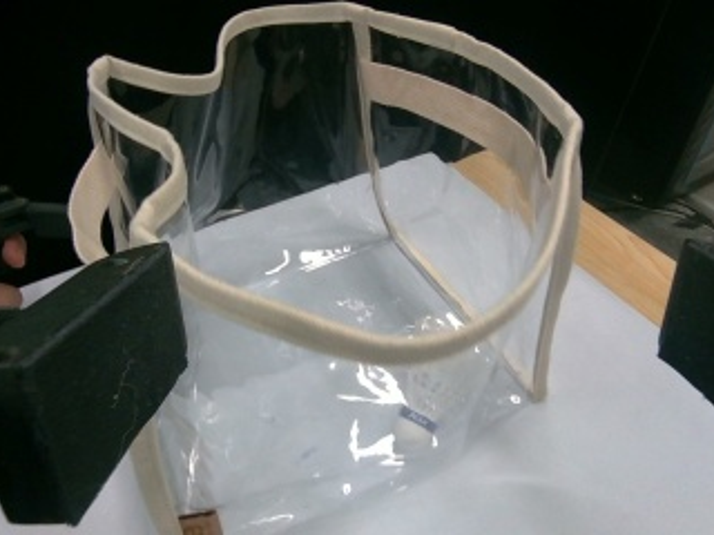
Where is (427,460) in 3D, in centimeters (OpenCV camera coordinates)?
(4.5, 12.2, 30.4)

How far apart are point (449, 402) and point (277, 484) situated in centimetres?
12.4

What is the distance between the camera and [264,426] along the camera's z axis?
0.332 m

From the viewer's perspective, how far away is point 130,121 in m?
0.222

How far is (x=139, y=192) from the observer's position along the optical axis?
0.826 ft

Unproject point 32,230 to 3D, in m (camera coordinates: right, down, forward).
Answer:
(-0.224, -0.026, 0.348)

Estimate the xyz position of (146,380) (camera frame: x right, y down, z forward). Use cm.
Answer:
(-3.3, 1.8, 7.9)

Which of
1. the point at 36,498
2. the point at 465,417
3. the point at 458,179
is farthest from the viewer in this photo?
the point at 458,179

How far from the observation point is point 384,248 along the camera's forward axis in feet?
1.482

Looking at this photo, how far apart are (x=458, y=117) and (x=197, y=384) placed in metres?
0.263

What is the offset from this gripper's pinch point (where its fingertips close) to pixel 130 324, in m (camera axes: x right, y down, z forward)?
(-0.050, 0.002, -0.037)

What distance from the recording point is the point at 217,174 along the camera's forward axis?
1.207 ft

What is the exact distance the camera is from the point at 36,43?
46.8 cm

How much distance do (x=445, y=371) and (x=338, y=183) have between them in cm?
26.2

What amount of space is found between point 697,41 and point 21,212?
145.2 centimetres

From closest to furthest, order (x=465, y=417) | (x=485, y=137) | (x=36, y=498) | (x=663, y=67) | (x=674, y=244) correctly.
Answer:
(x=36, y=498)
(x=485, y=137)
(x=465, y=417)
(x=663, y=67)
(x=674, y=244)

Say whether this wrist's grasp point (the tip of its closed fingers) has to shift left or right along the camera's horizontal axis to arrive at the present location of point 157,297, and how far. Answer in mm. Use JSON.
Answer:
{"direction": "left", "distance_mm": 48}

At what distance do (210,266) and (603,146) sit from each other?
1273mm

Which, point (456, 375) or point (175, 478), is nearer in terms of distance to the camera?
point (175, 478)

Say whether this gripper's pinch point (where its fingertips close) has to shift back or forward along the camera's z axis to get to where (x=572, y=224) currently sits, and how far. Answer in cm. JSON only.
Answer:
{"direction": "forward", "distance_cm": 11.0}

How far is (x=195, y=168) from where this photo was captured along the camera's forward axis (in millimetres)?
334

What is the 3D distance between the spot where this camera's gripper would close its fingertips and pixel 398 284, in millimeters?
307

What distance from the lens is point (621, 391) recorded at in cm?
32.6

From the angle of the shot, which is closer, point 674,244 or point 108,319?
point 108,319

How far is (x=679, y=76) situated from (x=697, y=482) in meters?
1.305

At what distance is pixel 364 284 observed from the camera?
42.1cm

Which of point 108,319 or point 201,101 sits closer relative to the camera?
point 108,319
